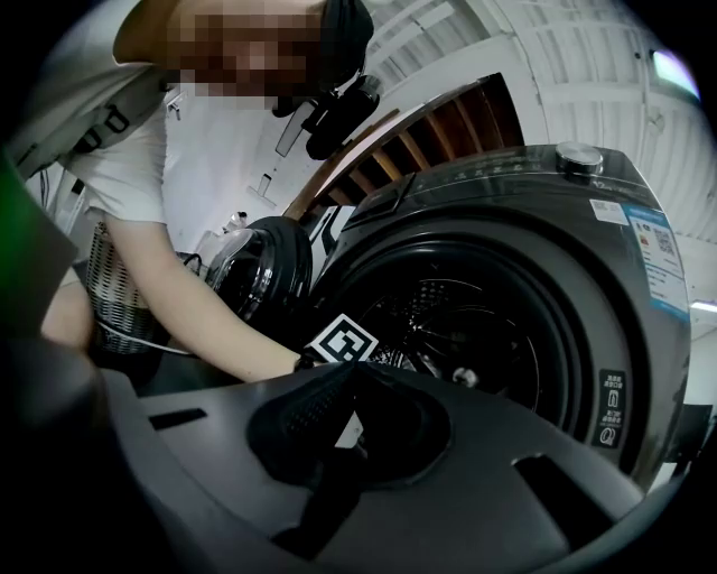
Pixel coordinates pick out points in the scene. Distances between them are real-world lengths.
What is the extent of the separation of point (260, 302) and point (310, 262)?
14.8cm

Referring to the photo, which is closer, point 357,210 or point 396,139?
point 357,210

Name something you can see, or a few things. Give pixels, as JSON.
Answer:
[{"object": "round glass door", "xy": [255, 270]}, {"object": "grey washing machine", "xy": [538, 225]}]

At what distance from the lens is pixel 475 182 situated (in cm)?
18.9

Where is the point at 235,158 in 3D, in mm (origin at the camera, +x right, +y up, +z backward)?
(-2104, 2126, -2107)

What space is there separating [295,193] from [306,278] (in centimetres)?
431.9

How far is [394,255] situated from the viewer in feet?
0.874

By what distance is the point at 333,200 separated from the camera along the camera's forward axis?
1.608m

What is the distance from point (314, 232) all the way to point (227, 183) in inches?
133.26

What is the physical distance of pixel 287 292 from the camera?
13.99 inches

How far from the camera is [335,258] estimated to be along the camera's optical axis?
0.369 meters

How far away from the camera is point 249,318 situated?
350 mm

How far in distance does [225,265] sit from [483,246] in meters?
0.491

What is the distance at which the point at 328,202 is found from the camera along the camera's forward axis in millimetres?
1677

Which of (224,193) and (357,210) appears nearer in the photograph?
(357,210)

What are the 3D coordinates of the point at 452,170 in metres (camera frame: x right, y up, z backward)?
(0.157, 0.190, -0.235)

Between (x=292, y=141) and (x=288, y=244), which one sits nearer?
(x=288, y=244)

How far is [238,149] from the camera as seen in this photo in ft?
6.339
